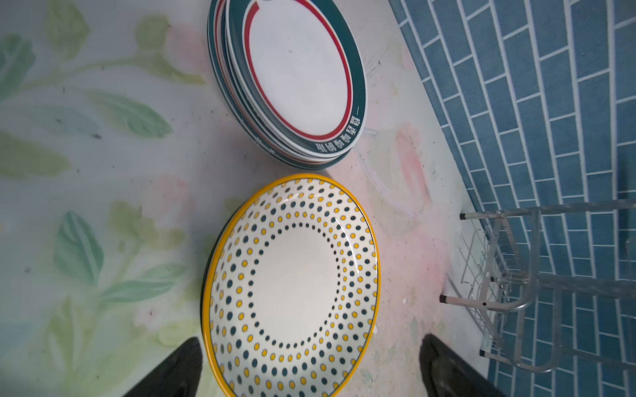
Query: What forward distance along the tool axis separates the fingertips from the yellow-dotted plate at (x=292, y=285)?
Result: 13.0 centimetres
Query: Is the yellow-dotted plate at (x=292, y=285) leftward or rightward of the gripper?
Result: left
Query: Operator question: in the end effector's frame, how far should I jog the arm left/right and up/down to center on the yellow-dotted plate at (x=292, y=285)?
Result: 2.1 centimetres left, 9.7 centimetres down
